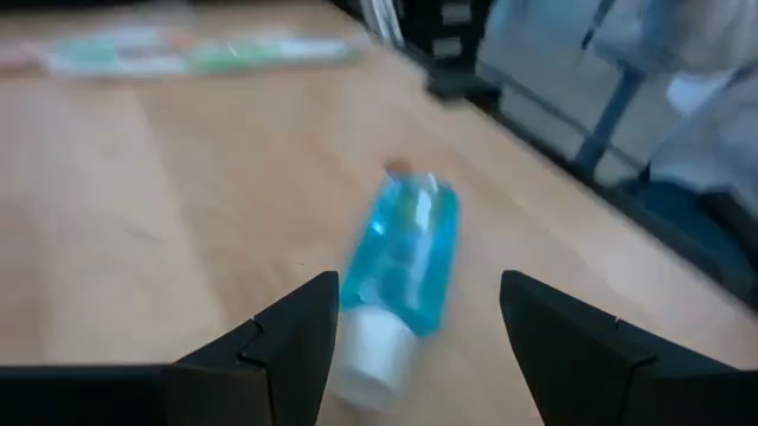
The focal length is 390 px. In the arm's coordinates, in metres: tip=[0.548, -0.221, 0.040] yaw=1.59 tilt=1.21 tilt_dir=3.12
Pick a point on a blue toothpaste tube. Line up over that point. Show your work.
Blue toothpaste tube: at (398, 275)
Spot straight below the gripper: (413, 301)
Offset right in the picture: about -0.005 m
Offset up in the picture: about 0.008 m
Picture right, in the arm's axes = (cos(yaw), sin(yaw)) = (cos(1.59), sin(1.59)) = (-0.019, 1.000)
Picture up, in the arm's axes = (-sin(yaw), cos(yaw)) = (-1.000, -0.019)
Move = offset right * picture right + offset up * picture up = -0.005 * (-0.019, 1.000) + 0.008 * (-1.000, -0.019) = (-0.008, -0.005) m
New position = tip + move = (0.548, -0.221) + (-0.008, -0.005) = (0.540, -0.226) m
Distance to move = sqrt((-0.008)^2 + (-0.005)^2) = 0.009 m
Lined up to begin with (within 0.02 m)? 0.009 < 0.02, so yes
